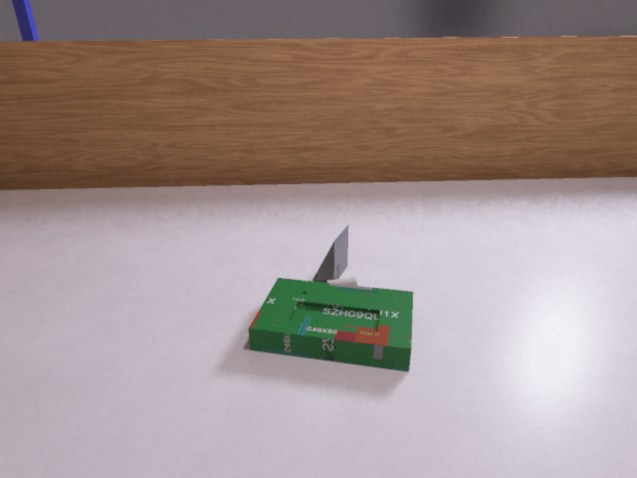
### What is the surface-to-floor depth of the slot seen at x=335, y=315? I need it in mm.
6

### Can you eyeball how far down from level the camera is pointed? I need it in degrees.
25

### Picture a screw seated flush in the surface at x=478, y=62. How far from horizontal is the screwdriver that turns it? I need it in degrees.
0

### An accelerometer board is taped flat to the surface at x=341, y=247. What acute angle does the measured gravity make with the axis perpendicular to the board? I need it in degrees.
90

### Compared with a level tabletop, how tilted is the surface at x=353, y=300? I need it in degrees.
0

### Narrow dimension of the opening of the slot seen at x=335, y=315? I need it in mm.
40

